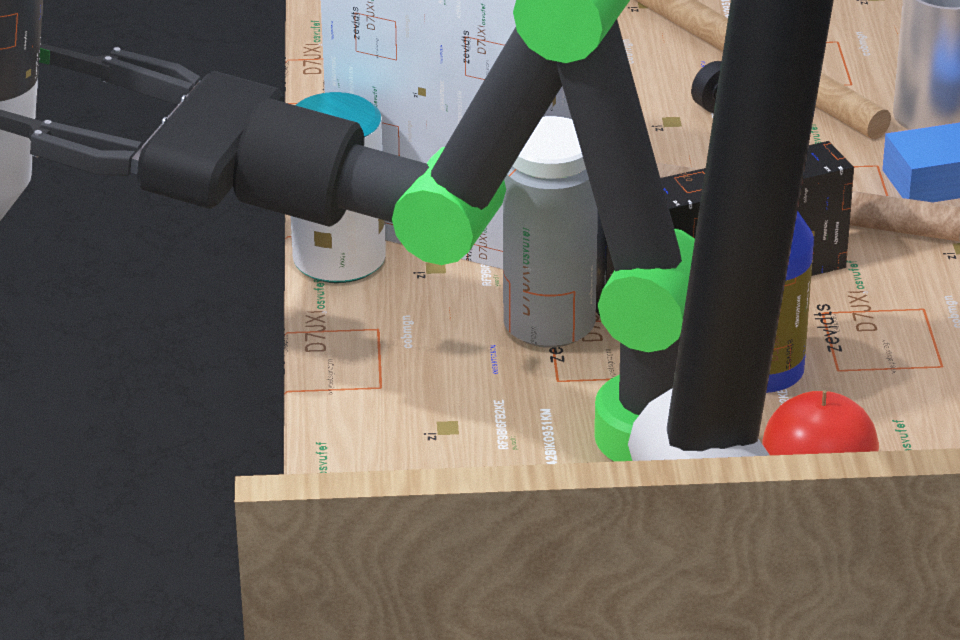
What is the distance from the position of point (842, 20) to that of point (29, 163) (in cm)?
72.9

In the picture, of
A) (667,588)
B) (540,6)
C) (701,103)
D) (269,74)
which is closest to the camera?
(667,588)

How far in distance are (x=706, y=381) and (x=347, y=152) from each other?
0.405m

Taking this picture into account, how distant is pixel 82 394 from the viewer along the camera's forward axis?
3037 millimetres

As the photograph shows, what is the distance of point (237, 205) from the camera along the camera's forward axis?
3343mm

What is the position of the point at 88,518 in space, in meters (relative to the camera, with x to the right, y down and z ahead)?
(-0.395, 0.200, 2.863)

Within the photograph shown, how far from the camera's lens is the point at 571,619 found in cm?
141.6

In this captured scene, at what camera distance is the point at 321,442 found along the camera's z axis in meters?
1.851

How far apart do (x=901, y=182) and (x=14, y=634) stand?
3.492ft

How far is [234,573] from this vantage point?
2791 millimetres

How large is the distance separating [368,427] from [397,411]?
2.5cm

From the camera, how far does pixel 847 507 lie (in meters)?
1.384

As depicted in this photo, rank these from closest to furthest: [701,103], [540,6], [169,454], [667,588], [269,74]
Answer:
1. [667,588]
2. [540,6]
3. [701,103]
4. [169,454]
5. [269,74]

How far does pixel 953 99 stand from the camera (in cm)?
214.2

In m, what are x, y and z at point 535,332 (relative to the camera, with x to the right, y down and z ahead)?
(0.038, 0.008, 1.924)

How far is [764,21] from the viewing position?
1.391m

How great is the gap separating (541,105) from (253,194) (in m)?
0.215

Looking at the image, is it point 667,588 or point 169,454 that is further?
point 169,454

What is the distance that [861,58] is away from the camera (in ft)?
7.413

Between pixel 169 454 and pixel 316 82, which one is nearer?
pixel 316 82

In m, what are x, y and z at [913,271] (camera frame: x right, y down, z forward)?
(0.307, -0.034, 2.010)

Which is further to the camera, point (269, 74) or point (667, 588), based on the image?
point (269, 74)

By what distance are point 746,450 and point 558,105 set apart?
1.608ft
